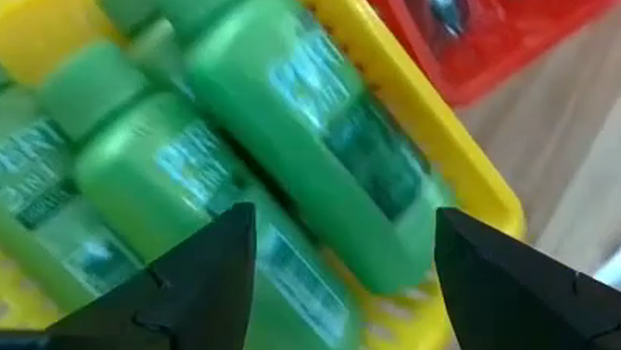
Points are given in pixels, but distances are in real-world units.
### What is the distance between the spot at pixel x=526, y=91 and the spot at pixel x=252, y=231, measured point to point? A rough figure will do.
around 9 in

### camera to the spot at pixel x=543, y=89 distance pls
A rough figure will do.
around 11 in

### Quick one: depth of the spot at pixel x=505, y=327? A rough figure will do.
around 3 in

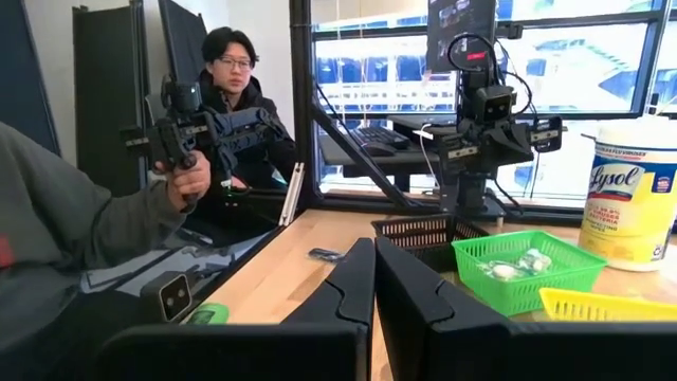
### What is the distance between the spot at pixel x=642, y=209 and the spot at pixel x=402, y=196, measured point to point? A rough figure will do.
around 16 in

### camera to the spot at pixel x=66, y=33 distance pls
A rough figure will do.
around 96 in

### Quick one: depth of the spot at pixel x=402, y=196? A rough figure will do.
around 29 in

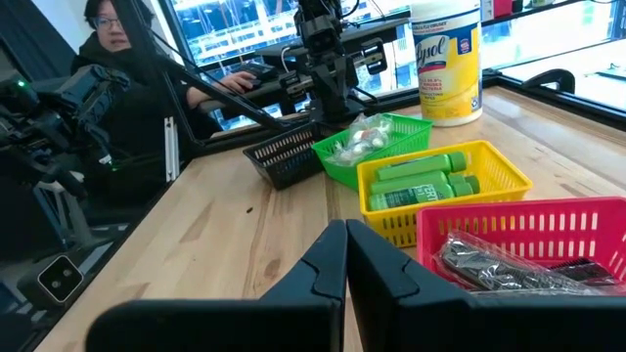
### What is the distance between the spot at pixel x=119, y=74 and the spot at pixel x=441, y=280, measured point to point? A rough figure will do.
around 42 in

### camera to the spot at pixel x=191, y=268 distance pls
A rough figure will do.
around 15 in

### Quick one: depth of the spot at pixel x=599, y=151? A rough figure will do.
around 16 in

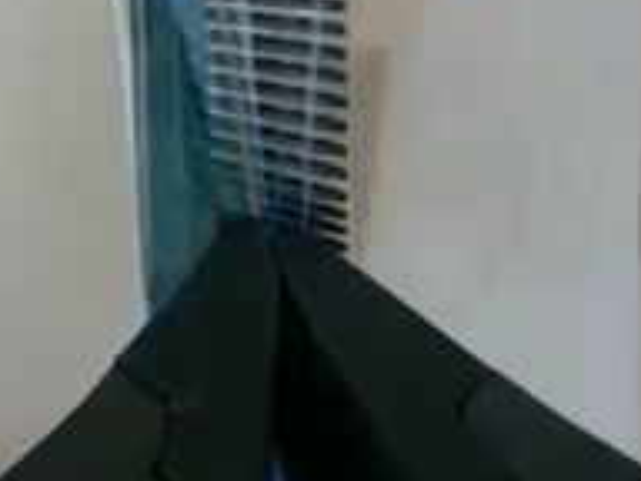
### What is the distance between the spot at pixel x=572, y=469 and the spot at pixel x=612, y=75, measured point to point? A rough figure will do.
around 8 in

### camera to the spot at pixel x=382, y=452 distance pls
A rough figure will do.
around 3 in

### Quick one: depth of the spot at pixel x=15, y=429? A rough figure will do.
around 10 in

